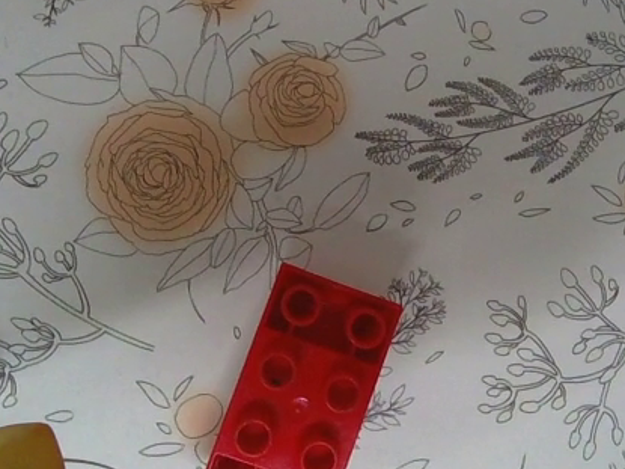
Prompt: From this vantage point, how far off is the red lego at x=298, y=409?
A: 77 mm
B: 140 mm
Response: B

Prompt: the depth at the spot at pixel x=48, y=353?
A: 157 mm
B: 84 mm
Response: A

Prompt: how far is the spot at pixel x=106, y=294 from the red lego at x=298, y=409 in real life
A: 31 mm
B: 60 mm
Response: B

Prompt: what depth is the spot at pixel x=411, y=382 at
A: 109 mm
B: 161 mm
Response: B

Prompt: Give me the depth of the spot at pixel x=223, y=284.
A: 51 mm
B: 159 mm
C: 90 mm
D: 281 mm
Response: B

Prompt: Need depth of the spot at pixel x=390, y=305 from the camera.
A: 1081 mm
B: 549 mm
C: 279 mm
D: 142 mm
Response: D

